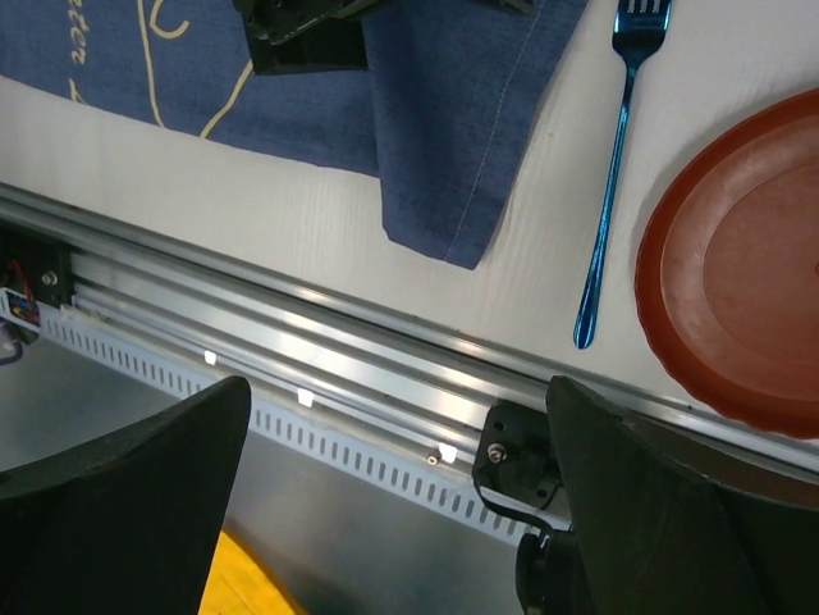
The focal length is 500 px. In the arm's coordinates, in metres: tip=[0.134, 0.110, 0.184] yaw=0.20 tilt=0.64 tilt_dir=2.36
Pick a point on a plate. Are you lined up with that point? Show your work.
Plate: at (726, 285)
Going straight down, the gripper lands at: (512, 253)
Offset right in the picture ≈ 0.116 m
Offset up in the picture ≈ -0.004 m
Picture right, in the arm's axes = (cos(yaw), sin(yaw)) = (cos(0.20), sin(0.20)) = (0.980, 0.199)
Picture up, in the arm's axes = (-sin(yaw), cos(yaw)) = (-0.199, 0.980)
Move = offset right * picture right + offset up * picture up = 0.116 * (0.980, 0.199) + (-0.004) * (-0.199, 0.980) = (0.114, 0.019) m
Goal = tip + move = (0.134, 0.110) + (0.114, 0.019) = (0.248, 0.129) m
Distance to move = sqrt(0.114^2 + 0.019^2) = 0.116 m
Lined up (within 0.02 m)? 0.116 >= 0.02, so no
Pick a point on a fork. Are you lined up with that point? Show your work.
Fork: at (641, 22)
Going straight down, the gripper lands at: (512, 253)
Offset right in the picture ≈ 0.054 m
Offset up in the picture ≈ 0.120 m
Picture right, in the arm's axes = (cos(yaw), sin(yaw)) = (cos(0.20), sin(0.20)) = (0.980, 0.199)
Picture up, in the arm's axes = (-sin(yaw), cos(yaw)) = (-0.199, 0.980)
Move = offset right * picture right + offset up * picture up = 0.054 * (0.980, 0.199) + 0.120 * (-0.199, 0.980) = (0.029, 0.128) m
Goal = tip + move = (0.134, 0.110) + (0.029, 0.128) = (0.163, 0.238) m
Distance to move = sqrt(0.029^2 + 0.128^2) = 0.131 m
Lined up (within 0.02 m)? 0.131 >= 0.02, so no
